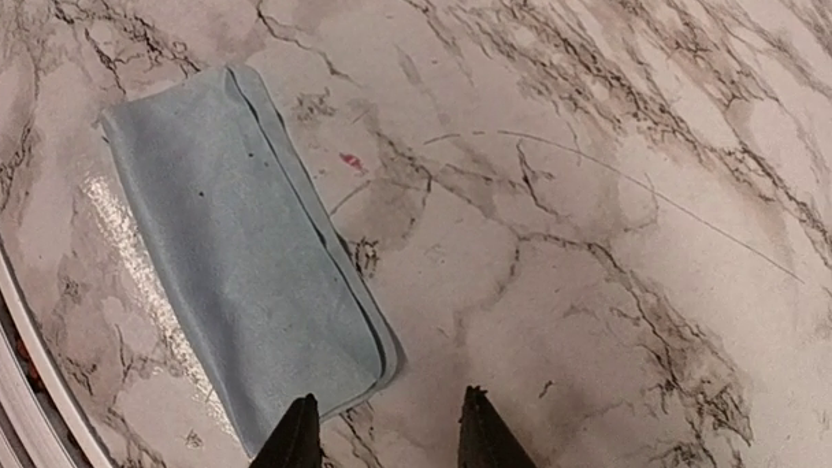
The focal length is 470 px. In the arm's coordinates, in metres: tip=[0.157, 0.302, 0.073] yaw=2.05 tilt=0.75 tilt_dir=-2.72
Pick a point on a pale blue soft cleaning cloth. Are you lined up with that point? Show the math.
Pale blue soft cleaning cloth: at (278, 314)
Spot straight below the gripper: (378, 382)
Offset right in the image ≈ -0.035 m
Offset up in the image ≈ 0.024 m
Image right, in the arm's axes = (cos(yaw), sin(yaw)) = (cos(2.05), sin(2.05)) = (-0.461, 0.887)
Image up, in the arm's axes = (-sin(yaw), cos(yaw)) = (-0.887, -0.461)
Move = offset right × image right + offset up × image up = -0.035 × (-0.461, 0.887) + 0.024 × (-0.887, -0.461) = (-0.005, -0.042) m
Goal = tip + move = (0.157, 0.302) + (-0.005, -0.042) = (0.152, 0.260) m
Distance to move = √((-0.005)² + (-0.042)²) = 0.042 m
Lined up (within 0.02 m)? 0.042 ≥ 0.02, so no
